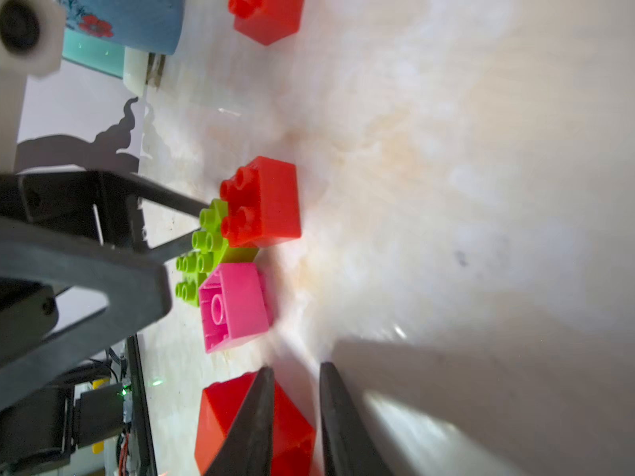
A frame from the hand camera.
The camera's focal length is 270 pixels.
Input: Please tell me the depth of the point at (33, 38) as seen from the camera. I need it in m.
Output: ~0.101 m
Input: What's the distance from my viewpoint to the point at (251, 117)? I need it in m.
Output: ~0.149 m
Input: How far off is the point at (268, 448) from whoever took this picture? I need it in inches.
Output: ~3.1 in
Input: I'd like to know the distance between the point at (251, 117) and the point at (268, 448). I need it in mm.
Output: ~142 mm
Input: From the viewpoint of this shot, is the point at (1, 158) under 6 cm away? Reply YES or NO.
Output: NO
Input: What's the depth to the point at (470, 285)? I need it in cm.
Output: ~6.8 cm
